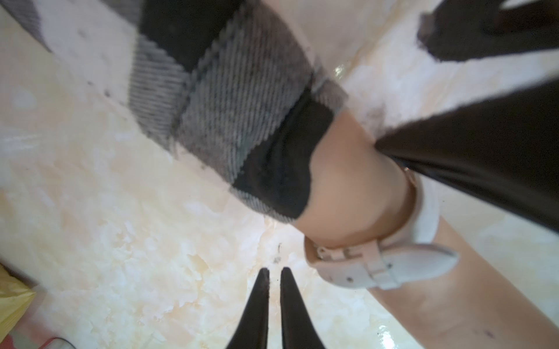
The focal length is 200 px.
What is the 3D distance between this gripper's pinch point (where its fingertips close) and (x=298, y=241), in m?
0.046

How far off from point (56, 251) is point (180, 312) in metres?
0.137

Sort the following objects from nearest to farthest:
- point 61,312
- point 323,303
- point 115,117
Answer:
point 115,117, point 323,303, point 61,312

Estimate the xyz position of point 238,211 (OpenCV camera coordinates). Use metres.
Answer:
(-0.027, 0.026, 0.138)

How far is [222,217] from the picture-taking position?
0.143 m

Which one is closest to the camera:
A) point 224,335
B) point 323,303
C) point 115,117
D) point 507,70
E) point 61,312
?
point 507,70

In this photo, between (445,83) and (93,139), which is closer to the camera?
(445,83)

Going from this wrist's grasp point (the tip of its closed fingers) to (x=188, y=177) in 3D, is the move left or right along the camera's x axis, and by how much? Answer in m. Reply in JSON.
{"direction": "left", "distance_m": 0.062}

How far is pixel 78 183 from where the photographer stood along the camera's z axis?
0.157m

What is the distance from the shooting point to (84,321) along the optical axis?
0.237m

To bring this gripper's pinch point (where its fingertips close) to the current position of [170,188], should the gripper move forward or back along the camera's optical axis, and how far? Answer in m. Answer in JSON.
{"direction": "forward", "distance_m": 0.047}

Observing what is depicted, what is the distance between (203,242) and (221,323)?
0.092 meters

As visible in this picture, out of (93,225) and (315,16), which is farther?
(93,225)

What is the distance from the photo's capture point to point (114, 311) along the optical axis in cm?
21.7

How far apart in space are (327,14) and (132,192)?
169mm

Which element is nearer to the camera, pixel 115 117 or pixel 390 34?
pixel 390 34

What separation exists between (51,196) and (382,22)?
0.268 metres

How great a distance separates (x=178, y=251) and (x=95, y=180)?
0.082 meters

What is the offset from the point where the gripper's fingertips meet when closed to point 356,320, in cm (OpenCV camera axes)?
(6.3, 6.0, 6.0)

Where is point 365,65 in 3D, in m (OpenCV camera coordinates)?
(0.042, -0.048, 0.094)

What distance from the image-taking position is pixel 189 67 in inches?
2.08

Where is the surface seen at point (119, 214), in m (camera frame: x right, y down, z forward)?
(-0.130, 0.033, 0.161)

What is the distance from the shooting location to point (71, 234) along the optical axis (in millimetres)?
181

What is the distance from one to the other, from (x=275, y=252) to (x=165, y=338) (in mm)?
185

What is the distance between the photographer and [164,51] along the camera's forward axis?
0.170 ft

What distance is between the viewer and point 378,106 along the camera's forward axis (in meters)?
0.100

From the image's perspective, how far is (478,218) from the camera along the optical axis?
11.1cm
